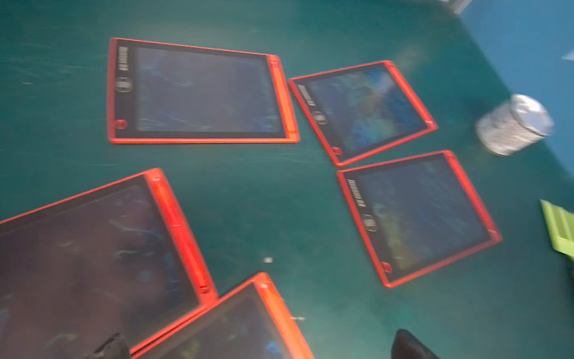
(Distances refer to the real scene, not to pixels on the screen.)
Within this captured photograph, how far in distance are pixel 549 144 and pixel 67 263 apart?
78.3 centimetres

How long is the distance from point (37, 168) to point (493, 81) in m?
0.765

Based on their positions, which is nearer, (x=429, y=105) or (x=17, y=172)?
(x=17, y=172)

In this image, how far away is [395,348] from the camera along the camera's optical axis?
86 mm

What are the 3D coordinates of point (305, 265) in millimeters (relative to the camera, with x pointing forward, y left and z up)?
(283, -18, -87)

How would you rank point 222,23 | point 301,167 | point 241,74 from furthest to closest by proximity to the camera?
point 222,23 > point 241,74 > point 301,167

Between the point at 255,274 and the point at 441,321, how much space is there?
22.3 cm

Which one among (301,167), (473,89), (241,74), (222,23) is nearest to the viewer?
(301,167)

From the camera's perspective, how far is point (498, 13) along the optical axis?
0.612 meters

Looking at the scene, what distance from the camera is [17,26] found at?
0.272m

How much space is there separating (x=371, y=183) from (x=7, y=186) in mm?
389

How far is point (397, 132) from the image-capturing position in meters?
0.421

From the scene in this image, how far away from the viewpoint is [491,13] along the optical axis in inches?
24.44

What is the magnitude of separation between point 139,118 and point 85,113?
0.173ft

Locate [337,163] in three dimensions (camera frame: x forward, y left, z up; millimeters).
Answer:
(354, -64, 19)

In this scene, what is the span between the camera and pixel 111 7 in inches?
12.91

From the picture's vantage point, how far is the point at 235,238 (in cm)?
26.7

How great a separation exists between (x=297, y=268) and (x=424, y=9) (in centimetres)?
62.2

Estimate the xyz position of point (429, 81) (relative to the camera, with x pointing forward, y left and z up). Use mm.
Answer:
(508, -253, 163)

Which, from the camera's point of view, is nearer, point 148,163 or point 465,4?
point 148,163

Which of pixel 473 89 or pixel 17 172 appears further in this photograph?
pixel 473 89

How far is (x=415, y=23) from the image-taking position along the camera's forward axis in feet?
1.894

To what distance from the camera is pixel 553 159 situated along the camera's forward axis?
0.546m
